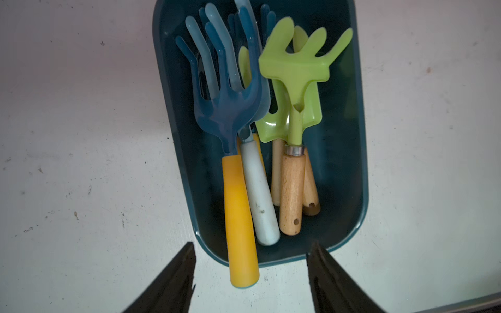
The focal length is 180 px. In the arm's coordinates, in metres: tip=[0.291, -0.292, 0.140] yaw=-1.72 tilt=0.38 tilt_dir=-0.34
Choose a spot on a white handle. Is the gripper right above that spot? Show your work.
White handle: at (260, 194)
Where the gripper would land: (246, 210)
Gap right in the picture ≈ 0.014 m
Gap up in the picture ≈ 0.006 m
Picture right, in the arm's axes = (cos(yaw), sin(yaw)) = (cos(-1.72), sin(-1.72)) = (-0.149, -0.989)
Picture up, in the arm's axes = (-sin(yaw), cos(yaw)) = (0.989, -0.149)
Move = gap right * picture right + gap up * picture up = 0.014 * (-0.149, -0.989) + 0.006 * (0.989, -0.149) = (0.004, -0.015) m
New position = tip + move = (0.291, -0.292) + (0.004, -0.015) = (0.295, -0.307) m
Length of the move = sqrt(0.004^2 + (-0.015)^2) = 0.016 m
Lined up (within 0.02 m)? 0.016 < 0.02, so yes
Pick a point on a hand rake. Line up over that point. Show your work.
Hand rake: at (225, 114)
Where the gripper would land: (246, 210)
Gap right in the picture ≈ -0.018 m
Gap up in the picture ≈ 0.078 m
Picture right, in the arm's axes = (cos(yaw), sin(yaw)) = (cos(-1.72), sin(-1.72)) = (-0.149, -0.989)
Picture up, in the arm's axes = (-sin(yaw), cos(yaw)) = (0.989, -0.149)
Move = gap right * picture right + gap up * picture up = -0.018 * (-0.149, -0.989) + 0.078 * (0.989, -0.149) = (0.080, 0.006) m
New position = tip + move = (0.291, -0.292) + (0.080, 0.006) = (0.371, -0.286) m
Length of the move = sqrt(0.080^2 + 0.006^2) = 0.080 m
Already lined up (within 0.02 m)? 0.080 >= 0.02, so no
